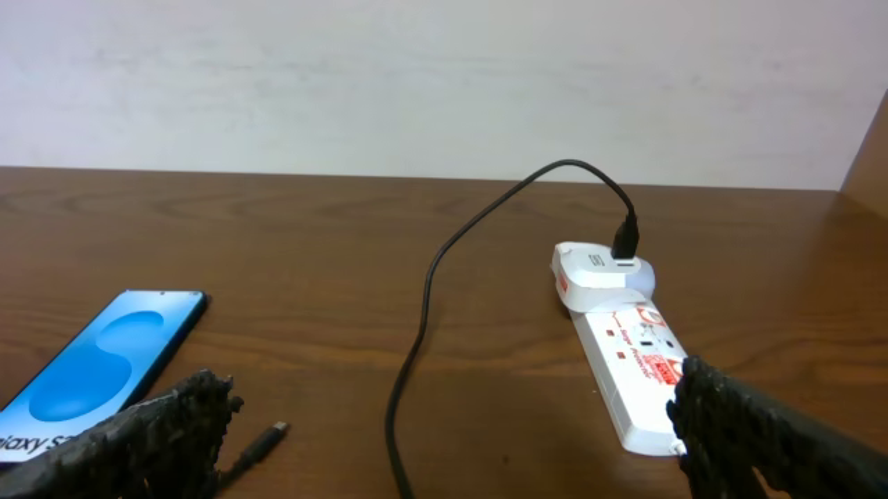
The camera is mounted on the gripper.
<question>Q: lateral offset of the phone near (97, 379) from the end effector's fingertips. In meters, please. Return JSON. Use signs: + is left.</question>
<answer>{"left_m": 0.229}</answer>
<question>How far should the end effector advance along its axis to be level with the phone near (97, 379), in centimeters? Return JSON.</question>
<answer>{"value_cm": 16.1}</answer>
